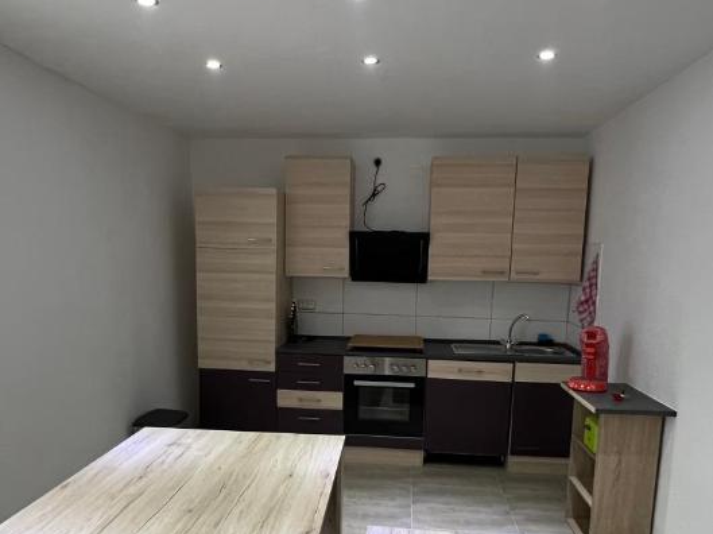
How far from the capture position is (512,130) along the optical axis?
434 centimetres

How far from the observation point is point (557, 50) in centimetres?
270

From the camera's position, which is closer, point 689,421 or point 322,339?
point 689,421

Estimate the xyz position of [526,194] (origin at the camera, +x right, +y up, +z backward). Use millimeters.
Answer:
(1287, 499, -4316)

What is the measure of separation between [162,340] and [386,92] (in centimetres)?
247

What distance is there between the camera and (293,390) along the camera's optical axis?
13.8 ft

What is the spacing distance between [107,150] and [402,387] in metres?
2.61

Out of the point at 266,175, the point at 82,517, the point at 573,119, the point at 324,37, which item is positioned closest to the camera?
the point at 82,517

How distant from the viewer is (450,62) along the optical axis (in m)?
2.86

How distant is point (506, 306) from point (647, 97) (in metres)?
1.86

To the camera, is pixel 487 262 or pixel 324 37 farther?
pixel 487 262

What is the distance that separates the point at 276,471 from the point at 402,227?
307 cm

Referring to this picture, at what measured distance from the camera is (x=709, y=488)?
7.63 feet

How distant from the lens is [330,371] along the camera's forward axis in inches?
164

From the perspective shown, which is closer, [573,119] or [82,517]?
[82,517]

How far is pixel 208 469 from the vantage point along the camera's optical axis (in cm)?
190

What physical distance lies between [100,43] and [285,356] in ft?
7.93

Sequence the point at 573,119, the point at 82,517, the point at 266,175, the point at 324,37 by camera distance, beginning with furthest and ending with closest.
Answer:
the point at 266,175 → the point at 573,119 → the point at 324,37 → the point at 82,517

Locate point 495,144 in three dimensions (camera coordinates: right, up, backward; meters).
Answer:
(1.11, 0.92, -4.60)

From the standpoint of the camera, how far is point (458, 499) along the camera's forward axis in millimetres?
3529

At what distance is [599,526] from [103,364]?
3.10 meters

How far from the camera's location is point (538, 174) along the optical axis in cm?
432

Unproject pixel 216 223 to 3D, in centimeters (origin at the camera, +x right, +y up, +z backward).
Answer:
(-109, 29, -429)
